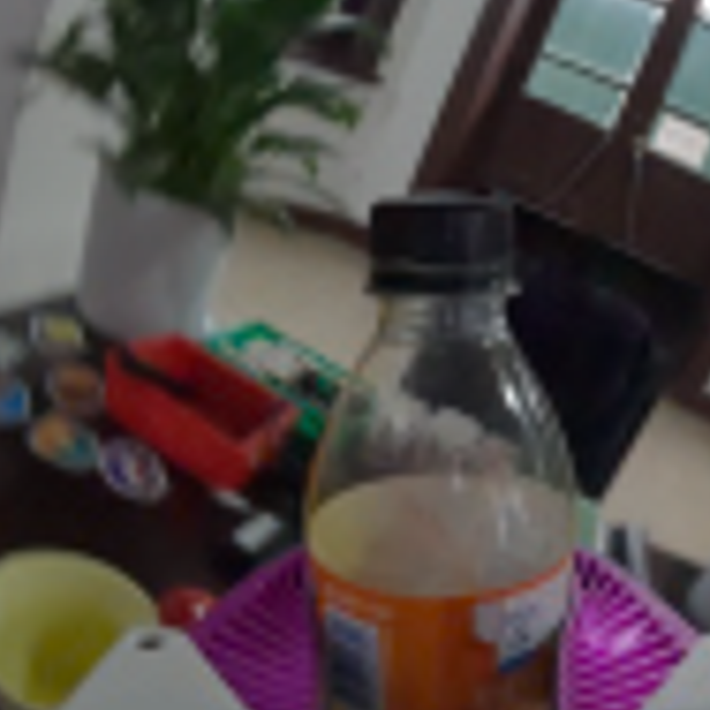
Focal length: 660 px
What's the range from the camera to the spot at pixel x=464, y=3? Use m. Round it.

2.99m

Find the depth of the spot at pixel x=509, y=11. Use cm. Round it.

293cm

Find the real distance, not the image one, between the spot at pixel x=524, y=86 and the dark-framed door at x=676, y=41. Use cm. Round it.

88cm

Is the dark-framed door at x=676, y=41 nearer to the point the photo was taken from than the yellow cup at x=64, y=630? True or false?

False

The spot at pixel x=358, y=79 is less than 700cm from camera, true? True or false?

True

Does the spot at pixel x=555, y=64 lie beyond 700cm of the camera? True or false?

False

